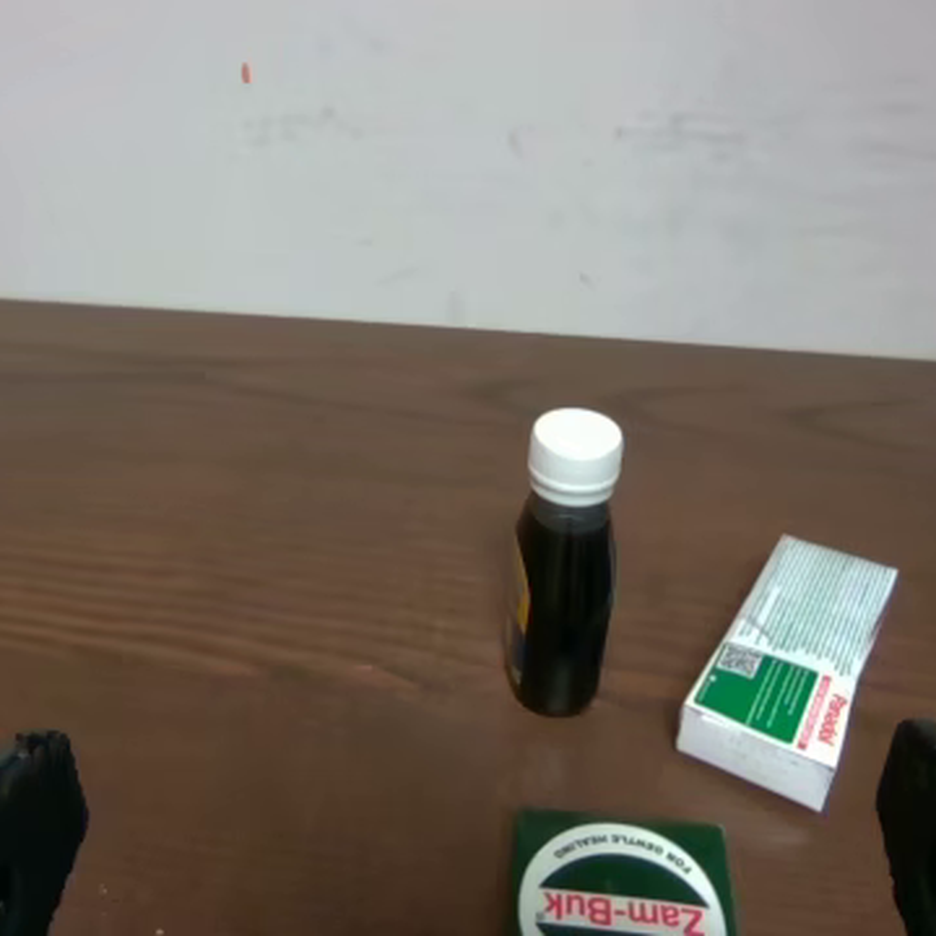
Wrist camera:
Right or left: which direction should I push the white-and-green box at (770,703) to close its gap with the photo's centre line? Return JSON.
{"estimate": "left"}
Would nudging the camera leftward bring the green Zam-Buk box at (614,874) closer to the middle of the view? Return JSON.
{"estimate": "no"}
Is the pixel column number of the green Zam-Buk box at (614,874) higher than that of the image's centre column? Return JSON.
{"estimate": "yes"}
